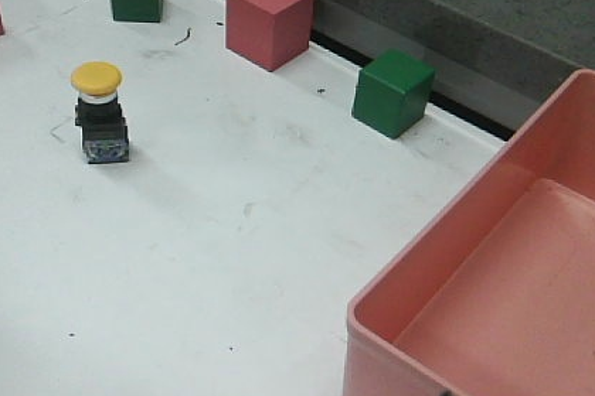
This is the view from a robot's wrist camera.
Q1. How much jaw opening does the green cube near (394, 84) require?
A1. 2.6 inches

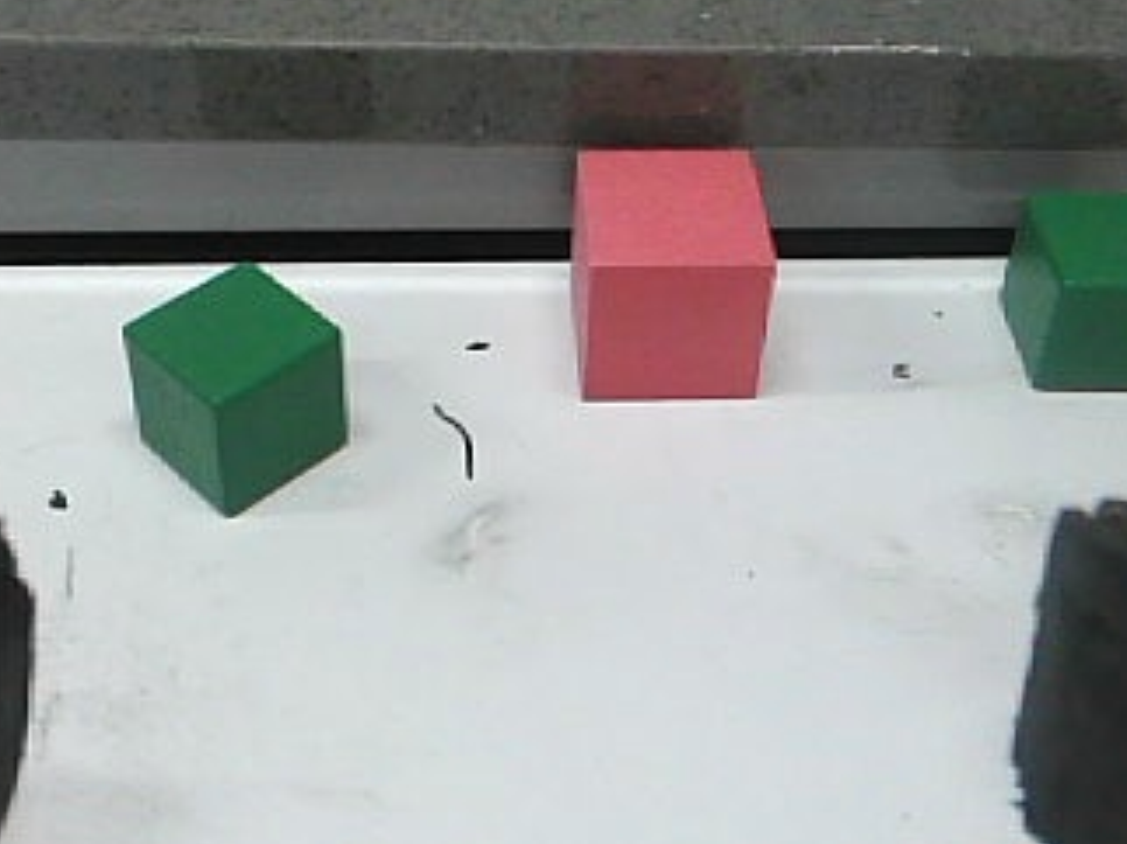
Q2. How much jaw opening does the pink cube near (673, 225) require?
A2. 2.5 inches

